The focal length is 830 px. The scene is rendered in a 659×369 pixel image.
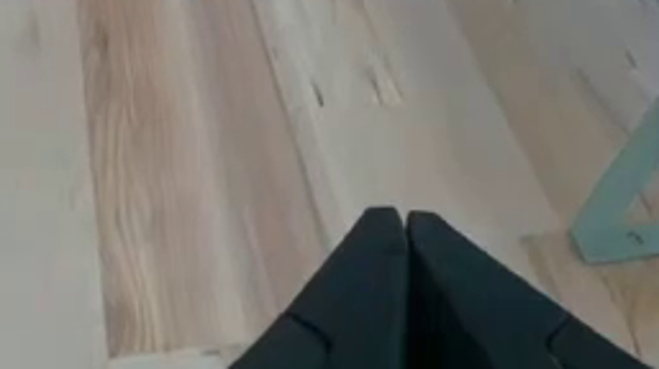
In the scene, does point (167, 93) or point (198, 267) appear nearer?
point (198, 267)

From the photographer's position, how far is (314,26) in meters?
0.37

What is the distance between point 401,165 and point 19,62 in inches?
5.99

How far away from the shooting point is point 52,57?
0.32m

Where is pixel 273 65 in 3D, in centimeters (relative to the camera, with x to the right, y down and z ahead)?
(-2.3, -5.0, 34.5)

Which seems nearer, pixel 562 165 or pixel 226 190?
pixel 226 190

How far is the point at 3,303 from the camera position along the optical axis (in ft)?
0.84

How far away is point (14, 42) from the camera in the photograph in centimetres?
32.1

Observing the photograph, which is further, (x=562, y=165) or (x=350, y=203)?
(x=562, y=165)

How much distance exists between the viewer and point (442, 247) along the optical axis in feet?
0.30

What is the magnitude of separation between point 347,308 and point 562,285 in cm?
24.8

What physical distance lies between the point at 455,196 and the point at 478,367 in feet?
0.84

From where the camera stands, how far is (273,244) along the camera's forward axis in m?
0.29

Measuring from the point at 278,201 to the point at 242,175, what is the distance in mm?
17

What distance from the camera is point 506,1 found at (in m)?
0.41

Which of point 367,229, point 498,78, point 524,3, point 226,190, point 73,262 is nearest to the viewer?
point 367,229

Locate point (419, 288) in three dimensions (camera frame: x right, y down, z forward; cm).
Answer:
(0.9, 1.0, 8.5)

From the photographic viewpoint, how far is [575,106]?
0.37 meters

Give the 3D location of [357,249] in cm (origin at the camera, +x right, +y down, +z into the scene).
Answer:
(0.3, 0.7, 9.1)

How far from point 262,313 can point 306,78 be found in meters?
0.11

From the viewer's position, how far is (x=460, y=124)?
1.144ft

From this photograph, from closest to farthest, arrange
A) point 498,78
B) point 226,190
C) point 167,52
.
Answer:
point 226,190 < point 167,52 < point 498,78

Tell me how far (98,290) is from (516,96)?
200 millimetres
